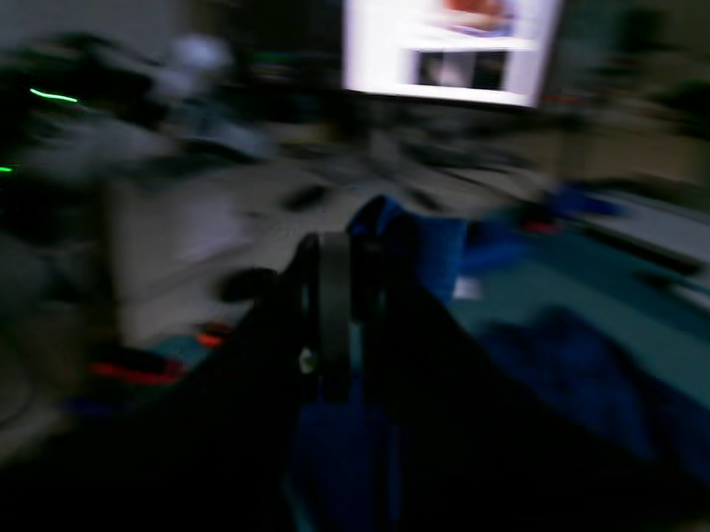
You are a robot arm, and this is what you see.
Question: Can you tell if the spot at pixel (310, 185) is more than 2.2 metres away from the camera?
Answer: No

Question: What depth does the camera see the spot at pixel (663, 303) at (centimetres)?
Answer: Approx. 50.8 centimetres

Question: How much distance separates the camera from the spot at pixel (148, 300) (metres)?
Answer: Approx. 0.611 metres

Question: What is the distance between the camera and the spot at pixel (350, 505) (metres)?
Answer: Approx. 0.338 metres

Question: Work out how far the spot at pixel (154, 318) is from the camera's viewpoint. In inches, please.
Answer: Approx. 22.6 inches

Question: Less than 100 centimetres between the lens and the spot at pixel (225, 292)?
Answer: Yes

